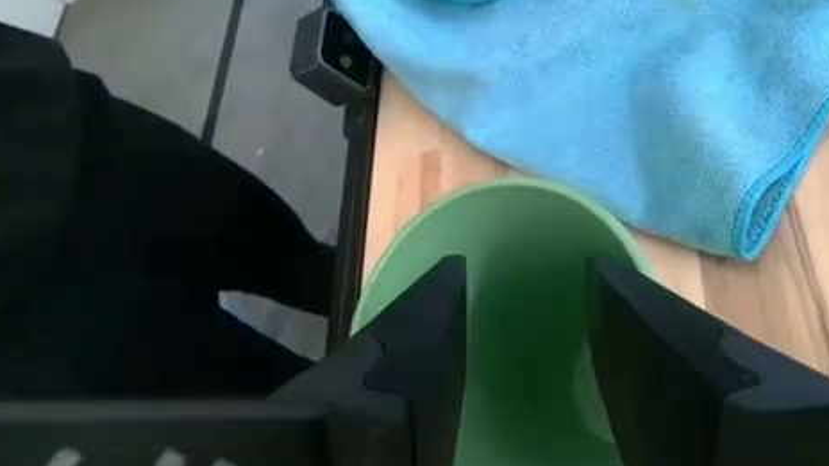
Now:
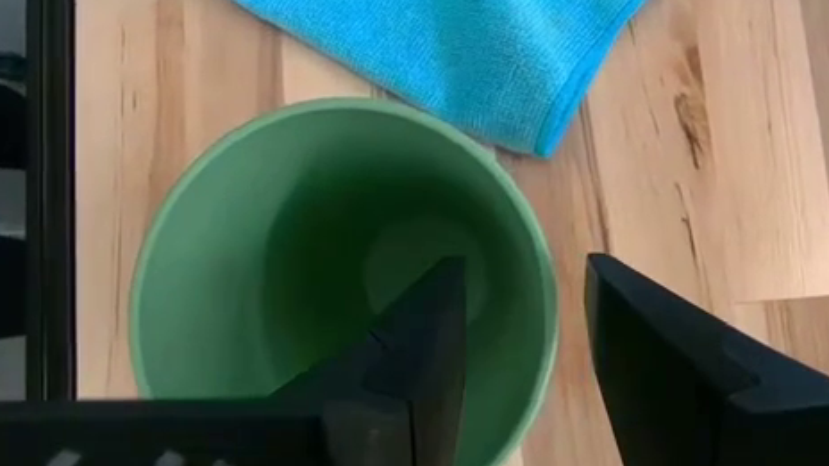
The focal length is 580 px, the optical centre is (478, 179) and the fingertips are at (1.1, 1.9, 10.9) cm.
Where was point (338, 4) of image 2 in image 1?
[551, 138]
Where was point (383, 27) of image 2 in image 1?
[589, 153]
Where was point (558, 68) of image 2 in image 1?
[749, 168]
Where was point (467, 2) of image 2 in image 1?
[660, 122]
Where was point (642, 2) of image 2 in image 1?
out of view
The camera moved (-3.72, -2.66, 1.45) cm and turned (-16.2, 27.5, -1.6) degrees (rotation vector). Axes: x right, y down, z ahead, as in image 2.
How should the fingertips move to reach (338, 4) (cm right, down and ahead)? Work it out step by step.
In image 1: (551, 138)
Lens distortion: small
Corrected for the turn = (551, 138) rotated by (16.2, -27.5, 1.6) degrees = (260, -48)
Parallax in x = 260 - 338 = -78 px
Pixels from centre = 260 - 478 = -218 px
Depth = (focal length · move right - pixels from centre · move ahead) / parallax = (580 · (-3.72) - (-218) · 1.45) / (-78) = (-2157.6 - (-316.1)) / (-78) = -1841.5 / (-78) = 23.6 cm
Right of the camera = (x - centre x) · depth / focal length = (338 - 478) · 23.6 / 580 = -5.7 cm
Down from the camera = (y - centre y) · depth / focal length = (4 - 179) · 23.6 / 580 = -7.1 cm
Offset = (right, down, depth) - fingertips = (-5.7, -7.1, 23.6) - (1.1, 1.9, 10.9) = (-6.8, -9.0, 12.7) cm
Between the fingers? no
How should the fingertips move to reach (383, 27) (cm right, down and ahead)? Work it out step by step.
In image 1: (589, 153)
Lens distortion: small
Corrected for the turn = (589, 153) rotated by (16.2, -27.5, 1.6) degrees = (304, -25)
Parallax in x = 304 - 383 = -79 px
Pixels from centre = 304 - 478 = -174 px
Depth = (focal length · move right - pixels from centre · move ahead) / parallax = (580 · (-3.72) - (-174) · 1.45) / (-79) = (-2157.6 - (-252.3)) / (-79) = -1905.3 / (-79) = 24.1 cm
Right of the camera = (x - centre x) · depth / focal length = (383 - 478) · 24.1 / 580 = -3.9 cm
Down from the camera = (y - centre y) · depth / focal length = (27 - 179) · 24.1 / 580 = -6.3 cm
Offset = (right, down, depth) - fingertips = (-3.9, -6.3, 24.1) - (1.1, 1.9, 10.9) = (-5.0, -8.2, 13.2) cm
Between the fingers? no
